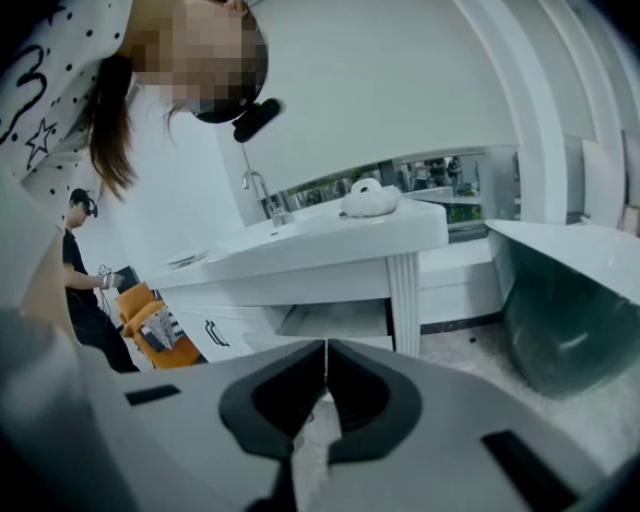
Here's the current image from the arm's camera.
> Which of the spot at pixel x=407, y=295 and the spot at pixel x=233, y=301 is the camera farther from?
The spot at pixel x=233, y=301
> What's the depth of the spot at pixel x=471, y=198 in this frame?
Approx. 1027 millimetres
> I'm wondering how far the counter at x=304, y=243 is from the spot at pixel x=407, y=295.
Approx. 190 millimetres
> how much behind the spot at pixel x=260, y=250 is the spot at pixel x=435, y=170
Approx. 803 millimetres
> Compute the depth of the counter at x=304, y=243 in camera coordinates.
Approx. 230 millimetres
